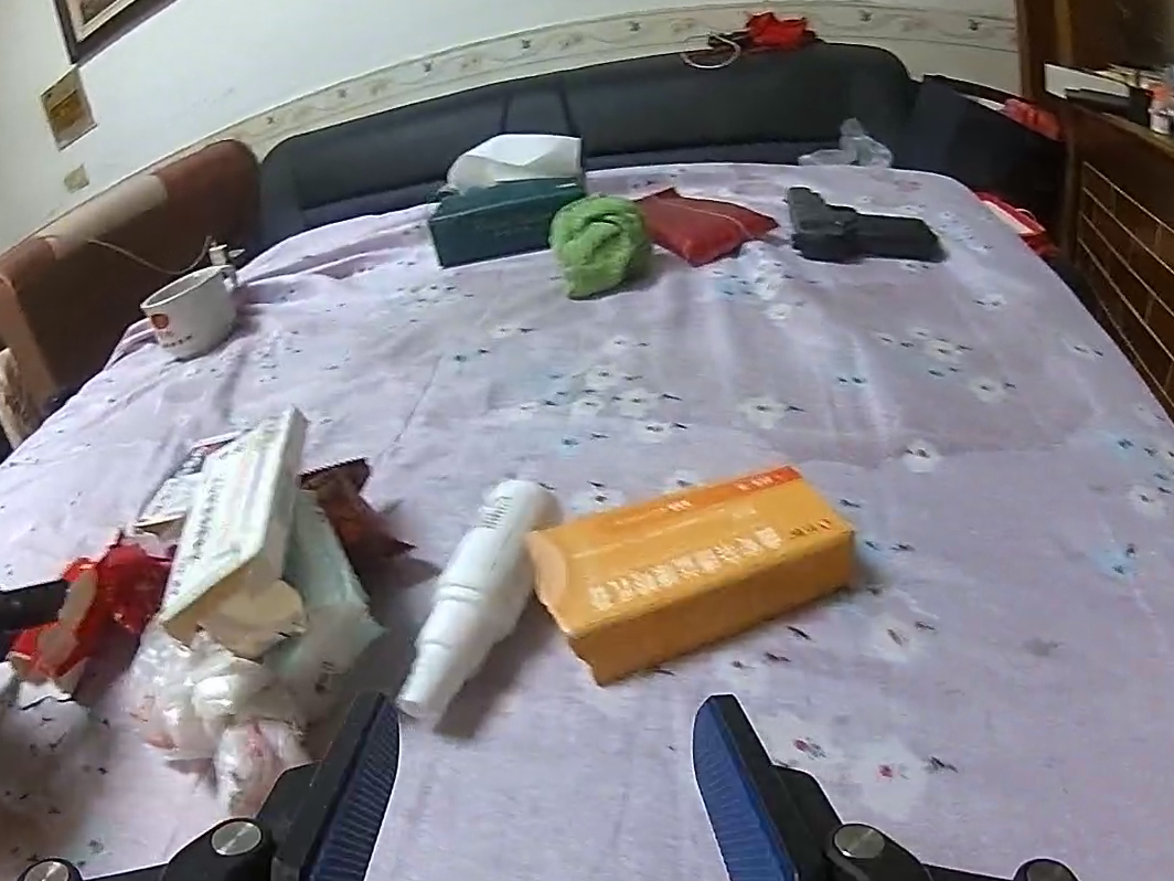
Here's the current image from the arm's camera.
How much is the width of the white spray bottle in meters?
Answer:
0.03 meters
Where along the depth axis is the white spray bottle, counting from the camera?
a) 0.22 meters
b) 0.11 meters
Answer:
a)
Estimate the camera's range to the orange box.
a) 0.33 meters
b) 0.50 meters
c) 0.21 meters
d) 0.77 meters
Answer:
c)
